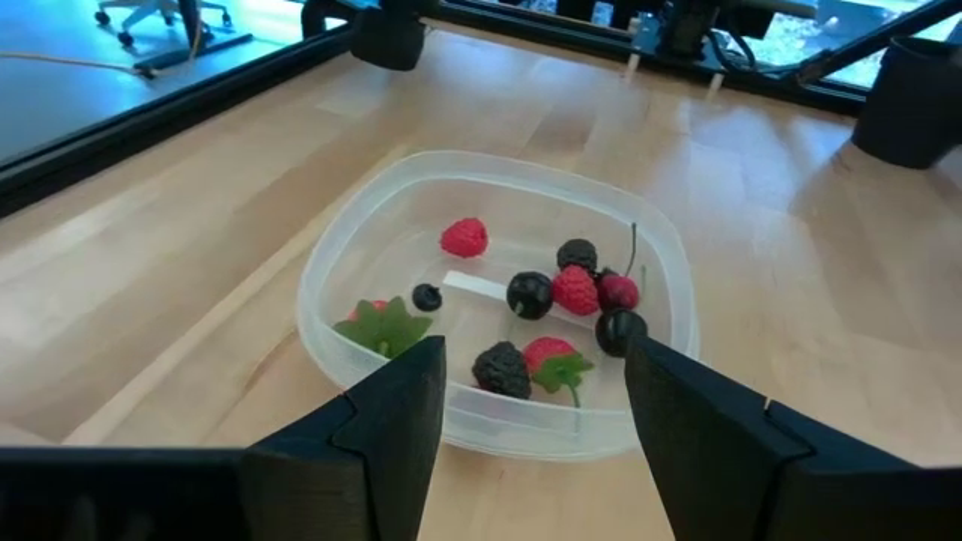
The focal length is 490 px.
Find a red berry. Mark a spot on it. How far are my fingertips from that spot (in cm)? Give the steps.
Where the fingertips would meet: at (530, 360), depth: about 11.0 cm
Red berry: at (466, 235), depth: about 28.4 cm
Forward = object depth - fingertip depth = 28.4 - 11.0 = 17.4 cm
Right of the fingertips: about -2.1 cm
Down from the fingertips: about -4.2 cm
Total distance = sqrt(forward^2 + right^2 + down^2) = sqrt(17.4^2 + (-2.1)^2 + (-4.2)^2) = 18.0 cm
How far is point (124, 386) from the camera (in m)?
0.201
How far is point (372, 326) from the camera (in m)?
0.206
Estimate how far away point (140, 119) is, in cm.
33.5
